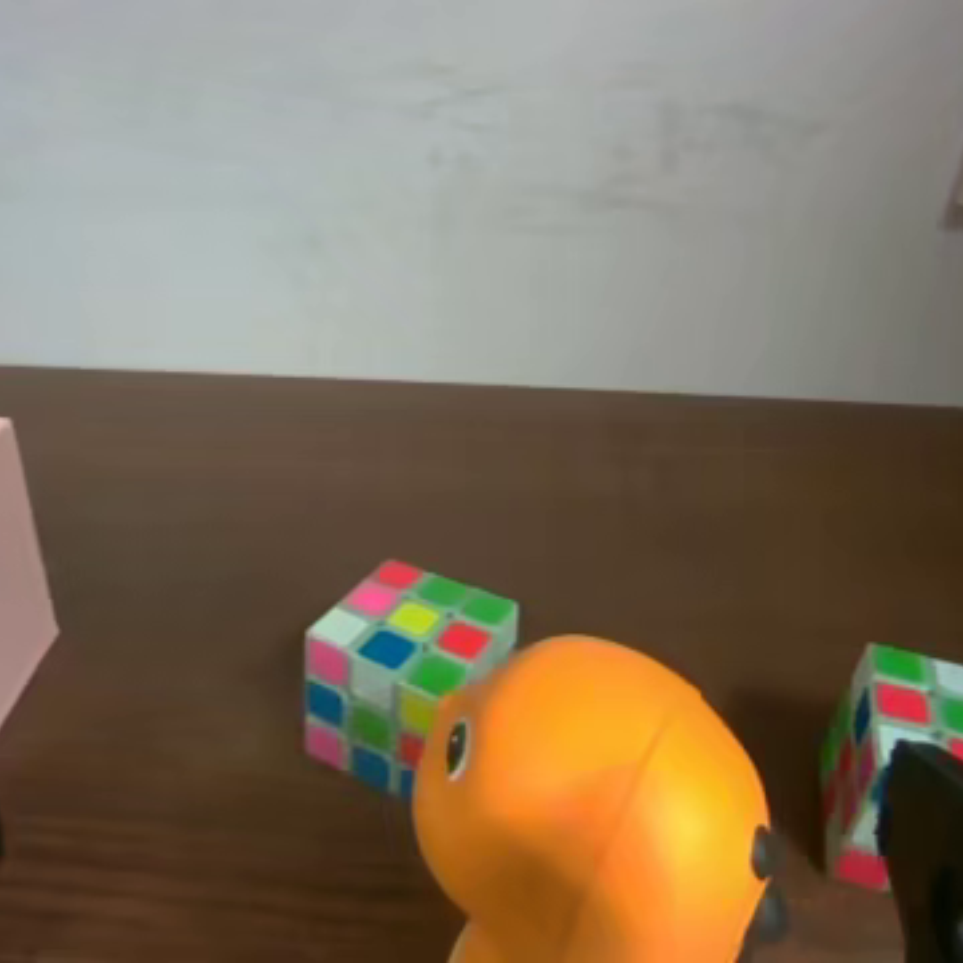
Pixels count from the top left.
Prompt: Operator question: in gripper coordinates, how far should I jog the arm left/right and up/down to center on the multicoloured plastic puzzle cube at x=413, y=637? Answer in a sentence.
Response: Move 0.2 centimeters left and 9.8 centimeters down.

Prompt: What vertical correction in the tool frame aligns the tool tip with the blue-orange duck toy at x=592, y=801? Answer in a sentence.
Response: Offset is 3.8 centimeters down.

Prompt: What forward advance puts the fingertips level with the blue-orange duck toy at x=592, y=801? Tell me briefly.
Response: About 3.8 centimeters along the axis.

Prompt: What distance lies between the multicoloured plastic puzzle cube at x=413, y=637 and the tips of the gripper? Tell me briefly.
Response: 19.7 centimeters from the fingertips.

